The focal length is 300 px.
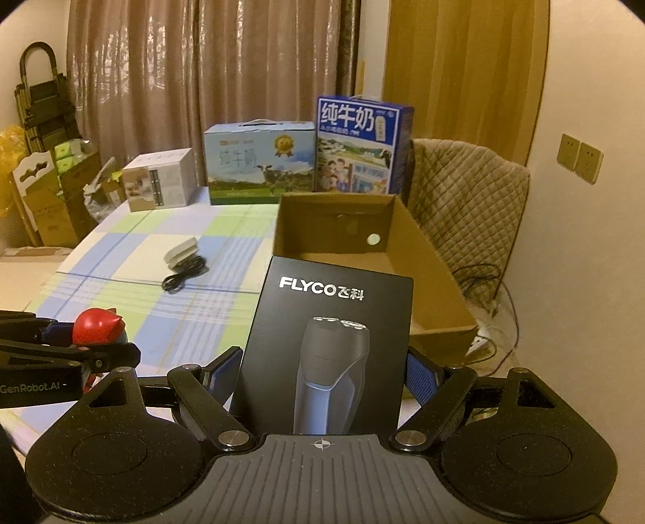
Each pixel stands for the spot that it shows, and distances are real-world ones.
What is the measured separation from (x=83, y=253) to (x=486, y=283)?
1.203 metres

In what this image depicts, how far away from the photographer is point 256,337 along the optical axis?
0.423ft

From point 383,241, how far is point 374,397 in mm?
499

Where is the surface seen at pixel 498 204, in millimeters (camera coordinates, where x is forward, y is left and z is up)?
(783, -539, 226)

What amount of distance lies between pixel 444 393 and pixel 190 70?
175.6 cm

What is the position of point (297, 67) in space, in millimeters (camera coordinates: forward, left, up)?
(1255, 120, 1078)

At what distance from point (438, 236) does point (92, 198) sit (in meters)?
1.411

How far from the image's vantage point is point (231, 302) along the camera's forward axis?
481 mm

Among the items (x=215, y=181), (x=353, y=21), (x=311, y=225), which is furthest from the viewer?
(x=353, y=21)

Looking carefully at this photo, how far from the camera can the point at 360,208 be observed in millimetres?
537

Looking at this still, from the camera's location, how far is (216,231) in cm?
65.0

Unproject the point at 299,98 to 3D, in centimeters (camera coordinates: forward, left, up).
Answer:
(136.4, 11.0, 93.8)

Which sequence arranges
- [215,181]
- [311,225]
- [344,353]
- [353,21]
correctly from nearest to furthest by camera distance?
[344,353] < [311,225] < [215,181] < [353,21]

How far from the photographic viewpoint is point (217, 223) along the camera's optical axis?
684 millimetres

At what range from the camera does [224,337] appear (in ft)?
1.384

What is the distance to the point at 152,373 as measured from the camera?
35.8 cm

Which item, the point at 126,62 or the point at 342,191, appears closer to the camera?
the point at 342,191

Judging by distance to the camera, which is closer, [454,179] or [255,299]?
[255,299]

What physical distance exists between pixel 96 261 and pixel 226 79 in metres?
1.290

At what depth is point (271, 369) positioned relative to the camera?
0.402 feet

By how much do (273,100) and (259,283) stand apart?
132.5 centimetres

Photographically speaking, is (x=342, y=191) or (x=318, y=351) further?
(x=342, y=191)

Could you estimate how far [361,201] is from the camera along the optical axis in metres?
0.528
